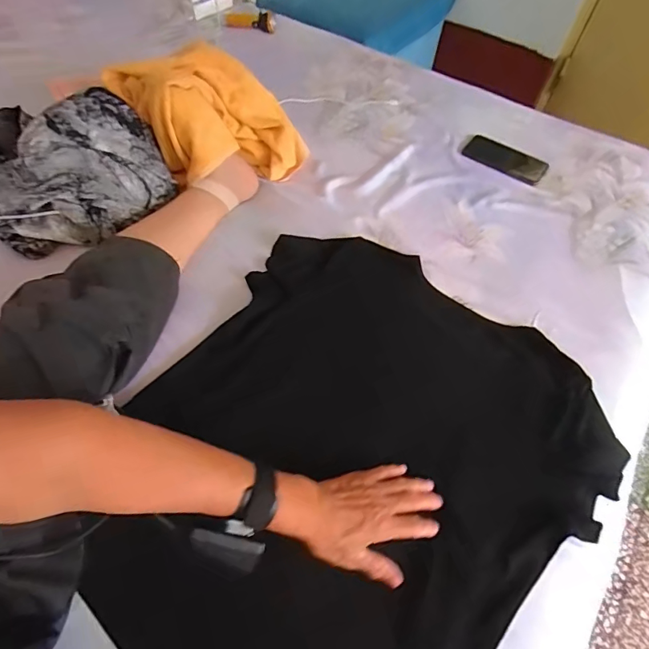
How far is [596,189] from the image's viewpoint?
81.2 cm

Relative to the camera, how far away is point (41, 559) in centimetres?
42.1

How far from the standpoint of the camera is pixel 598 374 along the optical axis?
2.019ft

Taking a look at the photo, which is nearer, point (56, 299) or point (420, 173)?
point (56, 299)

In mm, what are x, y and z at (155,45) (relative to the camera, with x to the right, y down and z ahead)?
(-389, -643, 1031)

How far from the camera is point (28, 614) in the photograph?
38.0 centimetres

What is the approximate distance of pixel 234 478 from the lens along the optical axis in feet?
1.28

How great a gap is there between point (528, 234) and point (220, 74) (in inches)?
23.65

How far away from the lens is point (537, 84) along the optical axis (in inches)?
59.67

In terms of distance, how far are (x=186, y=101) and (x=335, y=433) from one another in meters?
0.55

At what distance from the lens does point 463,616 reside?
0.46 m

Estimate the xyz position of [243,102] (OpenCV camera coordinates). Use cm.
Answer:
(-13.6, -37.3, 75.1)

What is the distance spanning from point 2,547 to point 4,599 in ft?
0.16

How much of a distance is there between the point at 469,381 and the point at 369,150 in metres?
0.48

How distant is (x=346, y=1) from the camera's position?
1301 millimetres

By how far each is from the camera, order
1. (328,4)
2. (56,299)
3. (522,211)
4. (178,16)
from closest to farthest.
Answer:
(56,299), (522,211), (178,16), (328,4)

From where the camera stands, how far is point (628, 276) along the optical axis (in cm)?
71.3

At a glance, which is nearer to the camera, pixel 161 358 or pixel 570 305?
pixel 161 358

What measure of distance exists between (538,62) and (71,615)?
181.4cm

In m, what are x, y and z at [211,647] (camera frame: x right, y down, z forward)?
(-0.143, 0.411, 0.569)

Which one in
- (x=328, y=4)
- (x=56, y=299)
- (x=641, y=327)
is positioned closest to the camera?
(x=56, y=299)

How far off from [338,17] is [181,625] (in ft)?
4.90

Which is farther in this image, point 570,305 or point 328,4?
point 328,4
